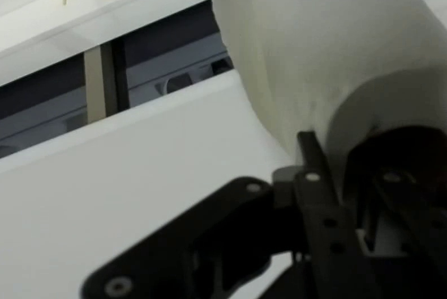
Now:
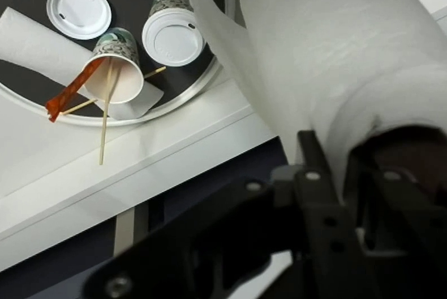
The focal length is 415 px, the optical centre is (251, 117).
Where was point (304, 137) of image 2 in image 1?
on the gripper
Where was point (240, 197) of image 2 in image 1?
on the gripper
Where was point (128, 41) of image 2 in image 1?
out of view
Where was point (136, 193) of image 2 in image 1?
[101, 33]
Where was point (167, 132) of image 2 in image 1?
out of view
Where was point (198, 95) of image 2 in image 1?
out of view
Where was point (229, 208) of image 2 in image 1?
on the gripper
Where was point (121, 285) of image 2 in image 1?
on the gripper
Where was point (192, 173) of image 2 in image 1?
[152, 19]
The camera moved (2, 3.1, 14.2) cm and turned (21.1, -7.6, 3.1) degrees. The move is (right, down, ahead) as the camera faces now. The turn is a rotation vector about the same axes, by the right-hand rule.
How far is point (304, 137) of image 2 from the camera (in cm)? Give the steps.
In image 1: it moves with the camera, so can't triangulate
Depth: about 15.9 cm
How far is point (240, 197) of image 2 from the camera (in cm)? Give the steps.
In image 1: it moves with the camera, so can't triangulate
Depth: about 11.4 cm
